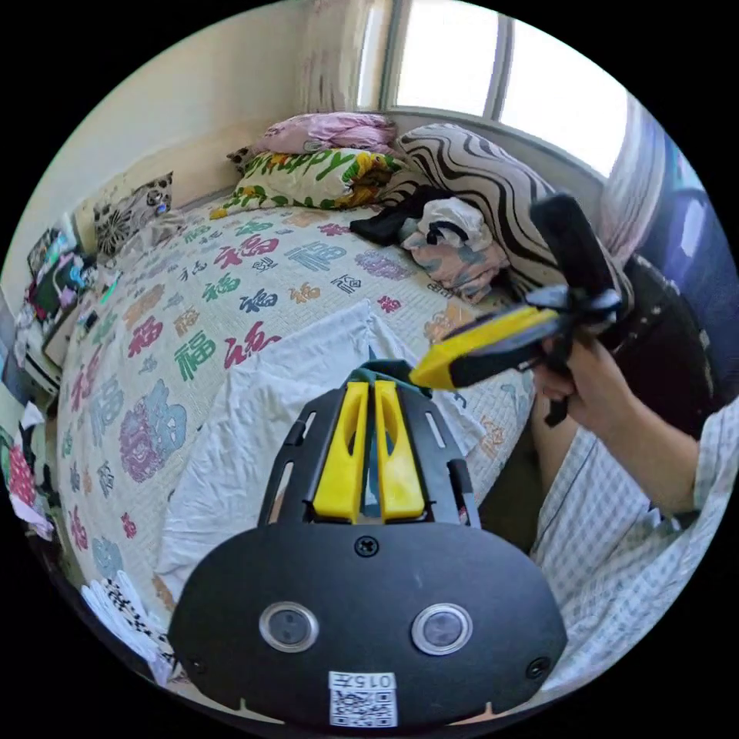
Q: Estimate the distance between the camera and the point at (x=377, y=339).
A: 0.430 meters.
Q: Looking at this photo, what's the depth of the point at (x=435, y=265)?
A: 0.557 meters.
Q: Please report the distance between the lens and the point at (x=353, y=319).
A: 0.449 meters.
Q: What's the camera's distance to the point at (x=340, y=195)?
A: 0.744 meters.
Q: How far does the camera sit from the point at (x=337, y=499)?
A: 0.063 meters.
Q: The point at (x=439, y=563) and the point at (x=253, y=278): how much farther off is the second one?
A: 0.456 meters.
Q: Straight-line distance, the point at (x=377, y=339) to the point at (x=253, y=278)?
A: 0.390 meters.
